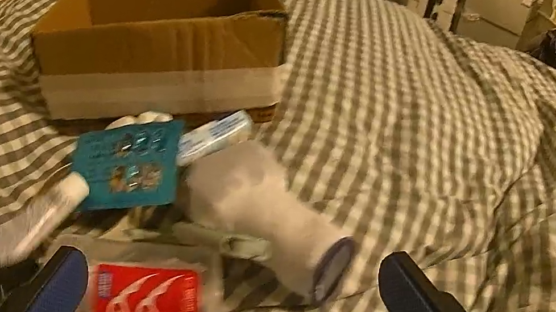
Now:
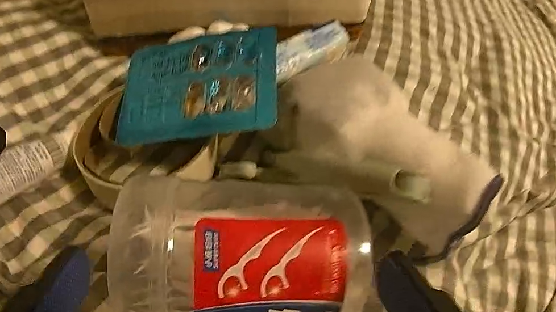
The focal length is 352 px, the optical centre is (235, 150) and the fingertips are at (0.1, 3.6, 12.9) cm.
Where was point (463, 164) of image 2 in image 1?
[312, 230]
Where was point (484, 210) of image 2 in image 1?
[340, 266]
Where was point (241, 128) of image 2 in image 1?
[148, 202]
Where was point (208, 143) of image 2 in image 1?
[128, 212]
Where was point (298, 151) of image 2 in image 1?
[188, 221]
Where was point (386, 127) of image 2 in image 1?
[253, 202]
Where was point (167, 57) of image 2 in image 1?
[102, 142]
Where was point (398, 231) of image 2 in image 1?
[277, 285]
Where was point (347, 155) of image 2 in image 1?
[221, 224]
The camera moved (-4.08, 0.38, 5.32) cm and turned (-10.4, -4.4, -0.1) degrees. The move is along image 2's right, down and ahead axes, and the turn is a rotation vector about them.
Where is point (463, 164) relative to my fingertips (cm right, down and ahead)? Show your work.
In image 1: (312, 230)
Lens distortion: too large to triangulate
Depth: about 12.3 cm
Right of the camera: about 9.4 cm
Down from the camera: about 0.6 cm
Offset = (right, down, depth) - fingertips = (9.4, 0.6, 12.3) - (0.1, 3.6, 12.9) = (9.3, -3.0, -0.6) cm
Between the fingers? no
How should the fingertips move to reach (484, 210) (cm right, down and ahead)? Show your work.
In image 1: (340, 266)
Lens distortion: too large to triangulate
Depth: about 11.1 cm
Right of the camera: about 9.8 cm
Down from the camera: about 2.4 cm
Offset = (right, down, depth) - fingertips = (9.8, 2.4, 11.1) - (0.1, 3.6, 12.9) = (9.7, -1.2, -1.8) cm
Between the fingers? no
